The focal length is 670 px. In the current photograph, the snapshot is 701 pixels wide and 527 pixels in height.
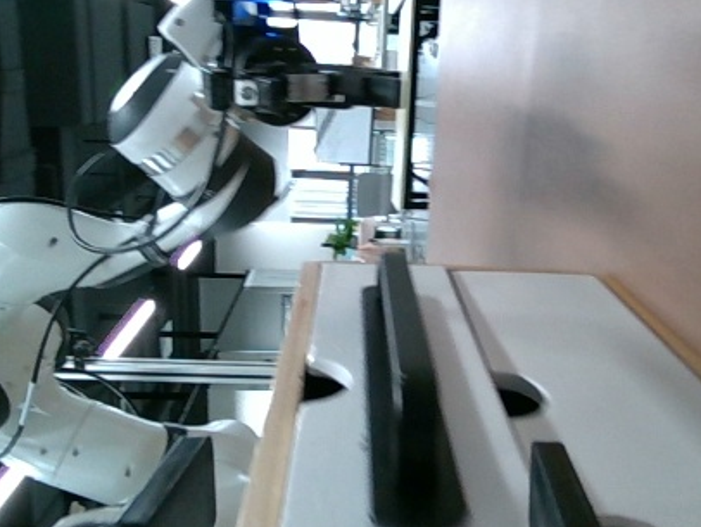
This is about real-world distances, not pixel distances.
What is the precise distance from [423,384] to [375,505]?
1.57 inches

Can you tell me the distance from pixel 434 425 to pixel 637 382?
13.6 centimetres

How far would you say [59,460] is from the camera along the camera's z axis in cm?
82.0

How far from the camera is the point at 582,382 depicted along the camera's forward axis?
29.5 centimetres

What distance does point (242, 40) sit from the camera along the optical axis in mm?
514

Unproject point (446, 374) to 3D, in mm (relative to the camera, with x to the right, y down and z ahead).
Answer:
(41, 47, 286)

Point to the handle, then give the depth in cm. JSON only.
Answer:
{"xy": [406, 391], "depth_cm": 21.4}

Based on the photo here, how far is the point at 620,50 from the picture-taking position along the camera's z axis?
17.35 inches

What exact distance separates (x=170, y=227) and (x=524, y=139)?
36.6cm

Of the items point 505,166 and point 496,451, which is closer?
point 496,451

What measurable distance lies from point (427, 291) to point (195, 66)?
26.8cm

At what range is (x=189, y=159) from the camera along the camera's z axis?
0.587 metres

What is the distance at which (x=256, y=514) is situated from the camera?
0.196 meters

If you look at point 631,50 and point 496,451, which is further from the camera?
point 631,50

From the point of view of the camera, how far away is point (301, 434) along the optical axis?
23.7cm

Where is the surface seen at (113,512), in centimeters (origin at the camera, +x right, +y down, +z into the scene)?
(-24.4, 25.7, 73.7)

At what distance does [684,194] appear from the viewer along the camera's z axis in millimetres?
353

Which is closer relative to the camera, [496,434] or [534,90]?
[496,434]
